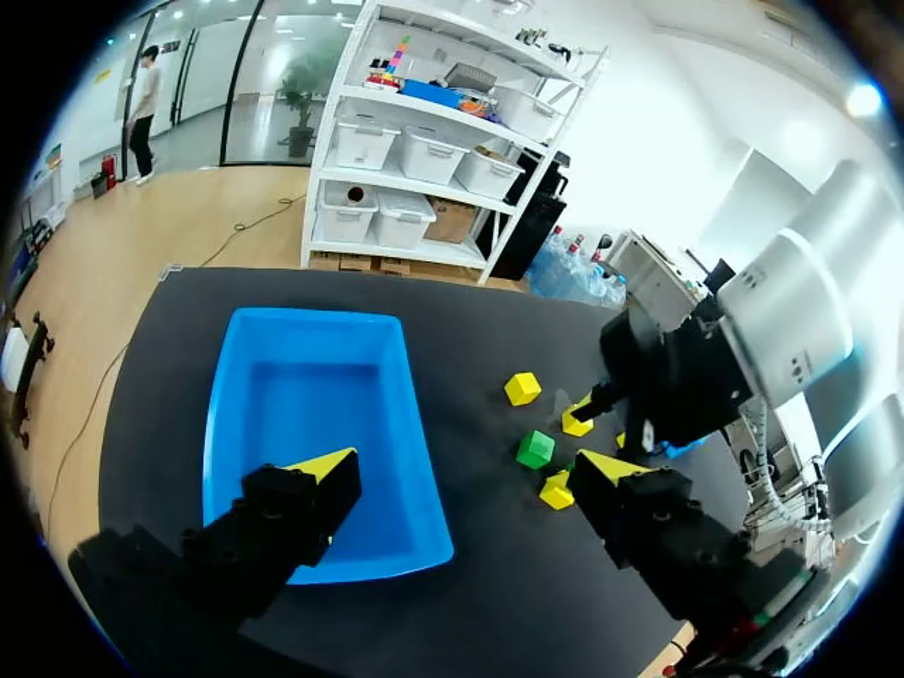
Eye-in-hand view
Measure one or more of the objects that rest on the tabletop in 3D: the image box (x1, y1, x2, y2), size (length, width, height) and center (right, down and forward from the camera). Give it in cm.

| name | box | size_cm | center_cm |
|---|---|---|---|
| green cube | [516, 431, 555, 470] | [3.6, 3.3, 3.0] | [9.1, 12.8, 31.2] |
| yellow cube | [504, 373, 541, 407] | [3.4, 2.9, 2.8] | [8.8, 6.8, 36.8] |

